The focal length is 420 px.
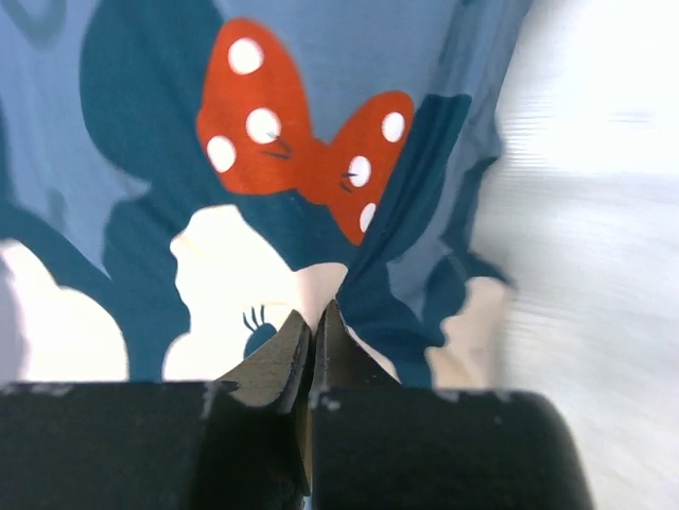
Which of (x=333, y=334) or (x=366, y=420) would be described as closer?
(x=366, y=420)

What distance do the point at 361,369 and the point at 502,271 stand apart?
0.246 metres

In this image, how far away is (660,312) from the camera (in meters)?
0.265

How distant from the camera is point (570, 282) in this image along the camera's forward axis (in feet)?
0.933

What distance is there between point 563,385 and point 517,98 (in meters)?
0.203

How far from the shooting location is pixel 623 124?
10.13 inches

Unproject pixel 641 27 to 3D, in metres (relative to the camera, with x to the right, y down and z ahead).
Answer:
(0.181, -0.138, 0.246)

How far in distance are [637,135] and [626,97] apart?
0.080ft

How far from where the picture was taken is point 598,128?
26.3 centimetres

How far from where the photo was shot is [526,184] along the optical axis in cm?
28.6

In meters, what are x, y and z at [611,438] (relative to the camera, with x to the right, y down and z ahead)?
(0.193, 0.124, 0.289)

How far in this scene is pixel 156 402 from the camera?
3.3cm

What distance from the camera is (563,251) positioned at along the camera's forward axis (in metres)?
0.283

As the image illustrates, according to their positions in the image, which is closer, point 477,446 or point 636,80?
point 477,446

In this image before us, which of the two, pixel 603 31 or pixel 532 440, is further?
pixel 603 31

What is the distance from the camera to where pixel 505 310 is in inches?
11.83

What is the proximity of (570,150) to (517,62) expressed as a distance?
6.8cm
